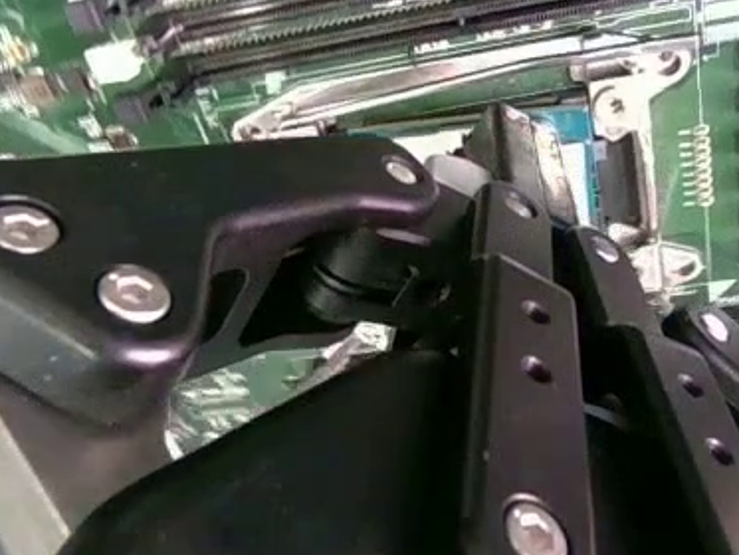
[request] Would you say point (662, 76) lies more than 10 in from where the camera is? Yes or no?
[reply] no
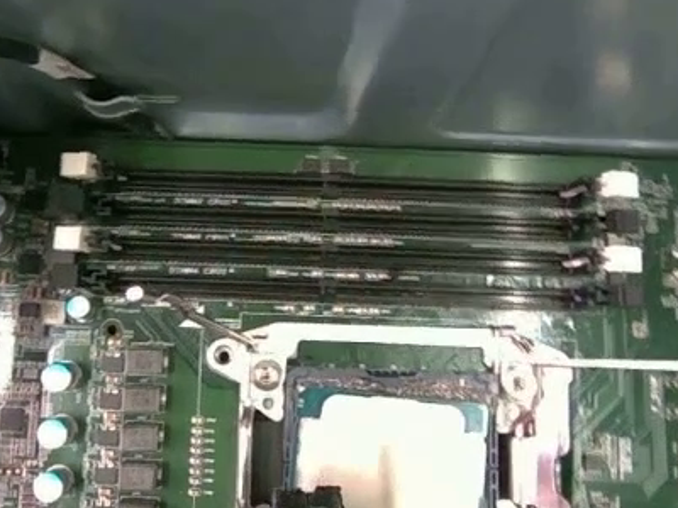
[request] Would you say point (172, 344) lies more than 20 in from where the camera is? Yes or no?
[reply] no
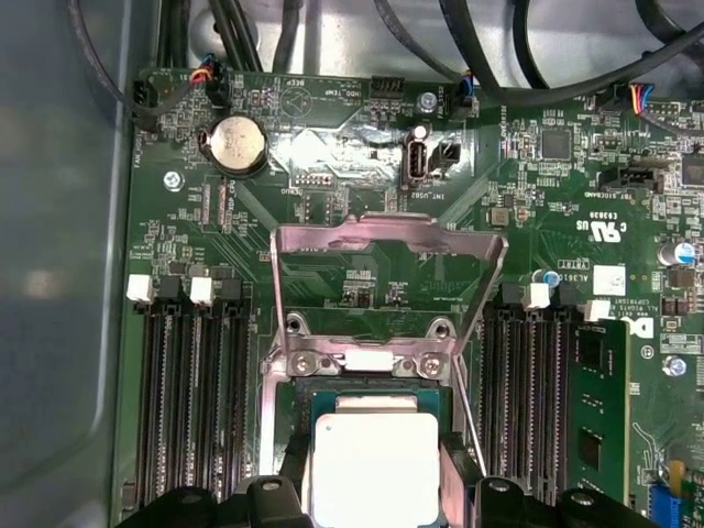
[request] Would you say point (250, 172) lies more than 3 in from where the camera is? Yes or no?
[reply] yes
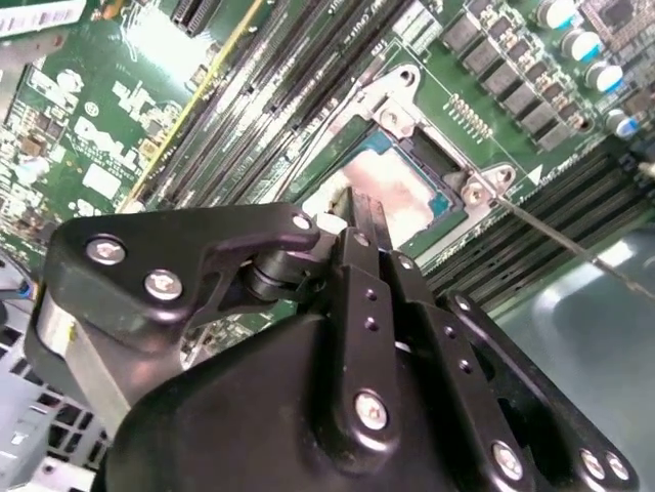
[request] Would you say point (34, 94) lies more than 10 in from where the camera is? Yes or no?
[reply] no
